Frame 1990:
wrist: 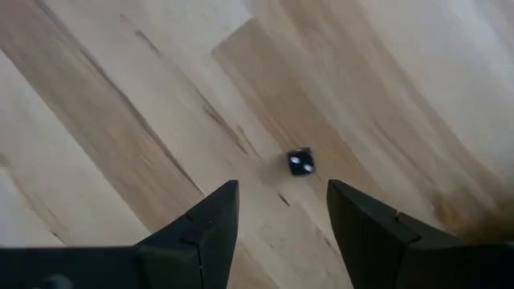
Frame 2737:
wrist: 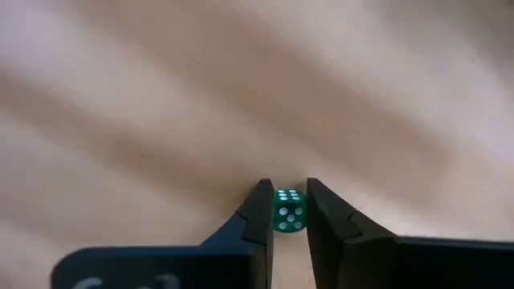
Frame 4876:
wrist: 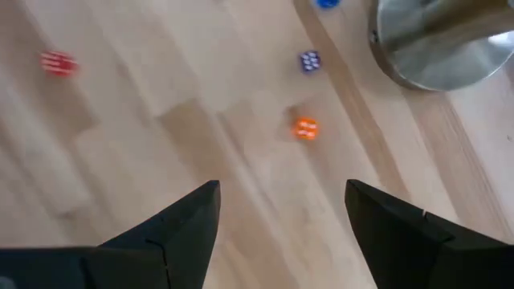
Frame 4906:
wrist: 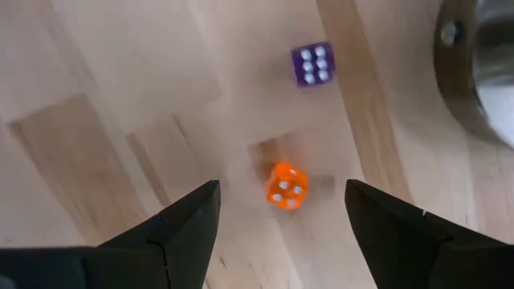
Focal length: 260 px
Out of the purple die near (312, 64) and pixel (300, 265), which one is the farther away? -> Pixel (300, 265)
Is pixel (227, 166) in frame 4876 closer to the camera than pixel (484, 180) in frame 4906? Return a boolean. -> False
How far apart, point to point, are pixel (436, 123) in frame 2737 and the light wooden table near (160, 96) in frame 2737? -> 12.6 cm
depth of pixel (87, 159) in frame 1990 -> 16.6 cm
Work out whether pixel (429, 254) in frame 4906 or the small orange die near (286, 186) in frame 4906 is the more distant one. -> The small orange die near (286, 186) in frame 4906
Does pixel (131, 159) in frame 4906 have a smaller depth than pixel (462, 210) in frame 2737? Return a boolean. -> True
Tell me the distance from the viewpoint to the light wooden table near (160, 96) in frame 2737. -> 10.4 cm
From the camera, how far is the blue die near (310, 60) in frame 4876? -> 19.5 cm
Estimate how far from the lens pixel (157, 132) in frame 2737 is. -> 10.7 cm
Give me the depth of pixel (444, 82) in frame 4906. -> 10.4 cm
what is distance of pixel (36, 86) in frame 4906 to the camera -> 10.7 cm
